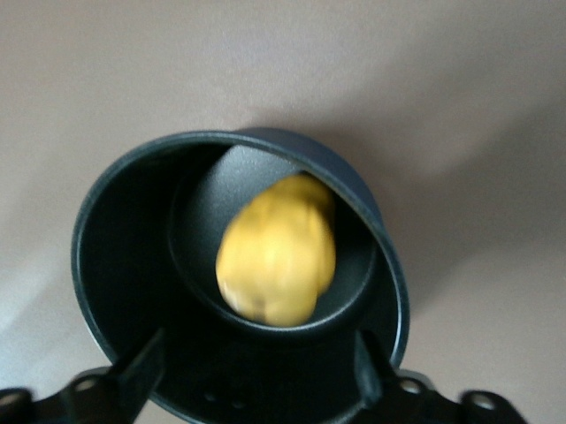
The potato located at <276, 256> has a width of 6 cm.
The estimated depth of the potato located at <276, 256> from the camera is 16 cm.
